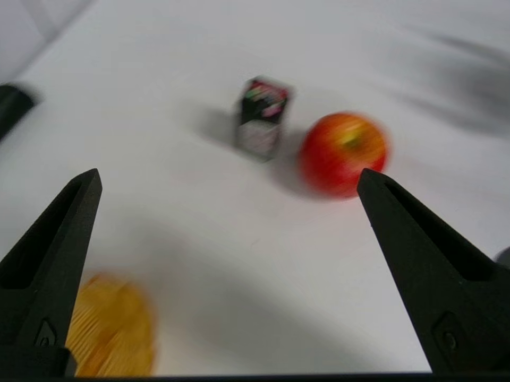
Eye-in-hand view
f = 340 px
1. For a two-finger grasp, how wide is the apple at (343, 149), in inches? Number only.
2.8
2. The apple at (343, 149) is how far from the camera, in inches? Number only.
11.8
